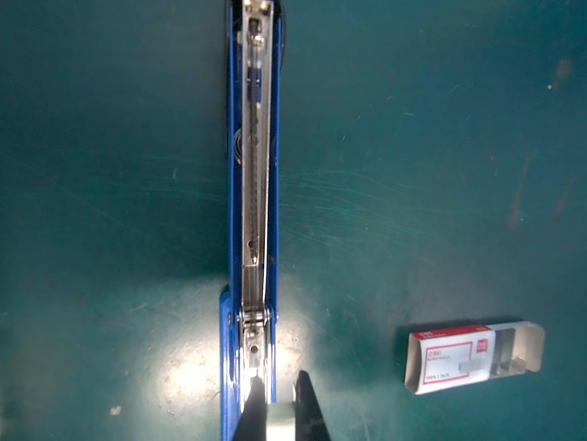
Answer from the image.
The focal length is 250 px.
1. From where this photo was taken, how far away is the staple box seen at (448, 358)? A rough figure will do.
roughly 18 cm
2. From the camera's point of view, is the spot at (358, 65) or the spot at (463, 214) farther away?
the spot at (463, 214)
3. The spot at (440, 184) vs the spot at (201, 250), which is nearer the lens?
the spot at (201, 250)
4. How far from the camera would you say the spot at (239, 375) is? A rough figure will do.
roughly 11 cm
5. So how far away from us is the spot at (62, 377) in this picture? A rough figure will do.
roughly 12 cm
